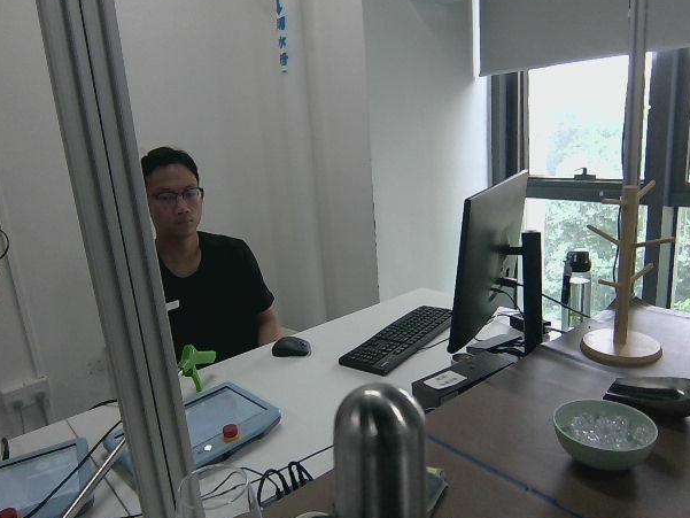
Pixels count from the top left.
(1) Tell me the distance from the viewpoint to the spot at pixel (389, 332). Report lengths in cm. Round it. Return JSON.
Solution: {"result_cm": 125}
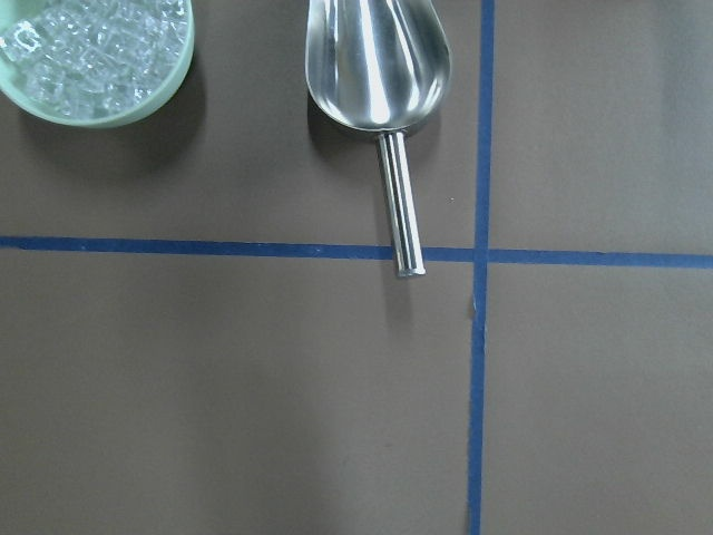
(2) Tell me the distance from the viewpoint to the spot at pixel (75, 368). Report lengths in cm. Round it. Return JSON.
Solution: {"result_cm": 37}
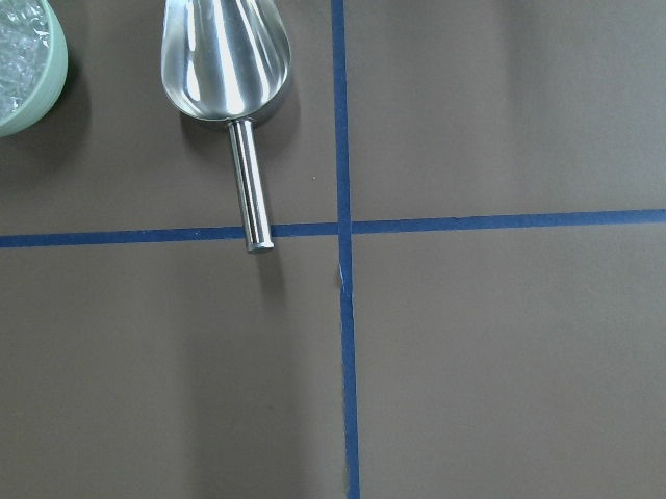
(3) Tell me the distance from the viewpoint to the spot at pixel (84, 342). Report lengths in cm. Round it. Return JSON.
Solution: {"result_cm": 38}
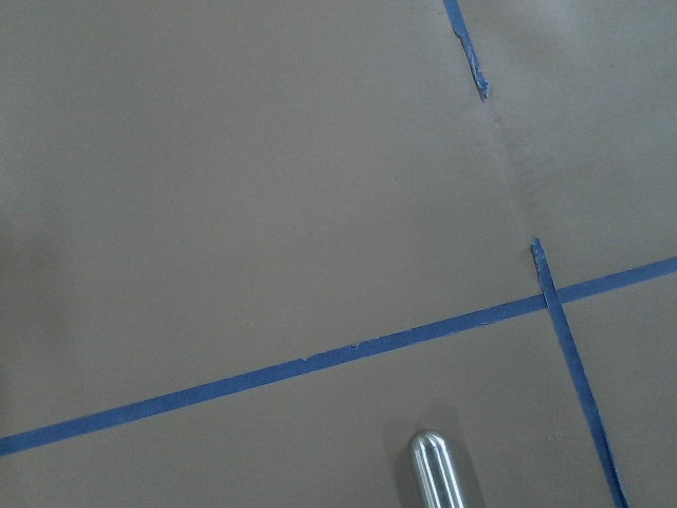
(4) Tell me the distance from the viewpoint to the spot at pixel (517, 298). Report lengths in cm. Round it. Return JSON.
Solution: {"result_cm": 32}
